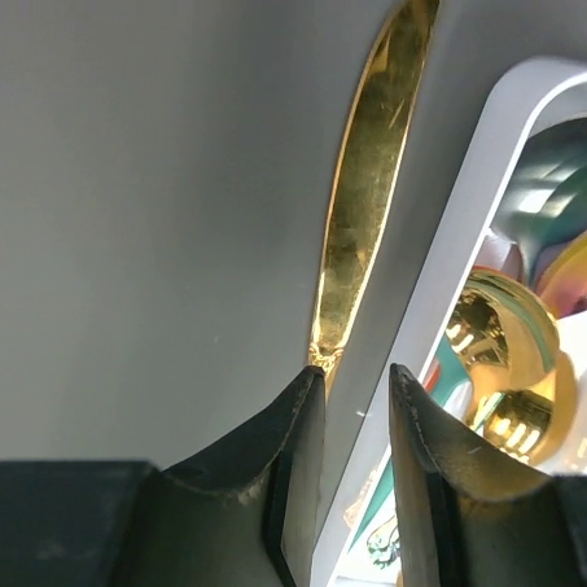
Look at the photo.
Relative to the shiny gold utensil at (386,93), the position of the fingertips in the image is lower.
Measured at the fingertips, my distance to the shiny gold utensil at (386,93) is 8.5 cm.
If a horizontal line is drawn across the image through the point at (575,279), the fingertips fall below it.
